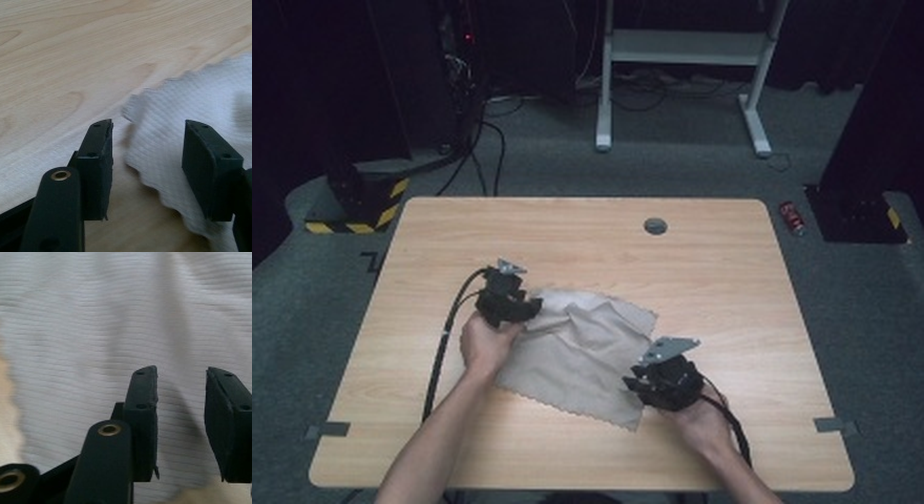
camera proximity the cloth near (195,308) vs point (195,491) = point (195,491)
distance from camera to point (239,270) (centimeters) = 15
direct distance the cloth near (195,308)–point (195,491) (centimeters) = 9
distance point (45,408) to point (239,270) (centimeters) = 13
